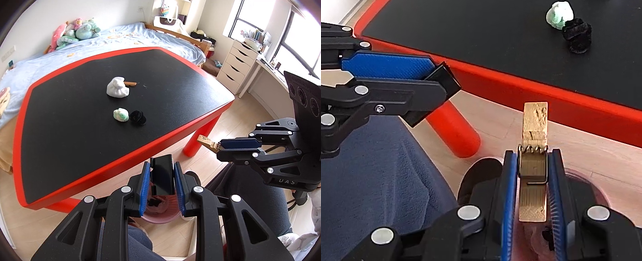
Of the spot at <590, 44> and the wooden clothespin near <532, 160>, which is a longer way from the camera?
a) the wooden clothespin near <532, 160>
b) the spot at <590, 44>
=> b
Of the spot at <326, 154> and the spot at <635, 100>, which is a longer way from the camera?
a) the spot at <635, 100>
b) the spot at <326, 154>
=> a
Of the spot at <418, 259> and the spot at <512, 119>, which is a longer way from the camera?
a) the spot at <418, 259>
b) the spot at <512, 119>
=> b
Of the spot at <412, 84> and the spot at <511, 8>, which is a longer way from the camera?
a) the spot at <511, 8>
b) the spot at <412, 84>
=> a
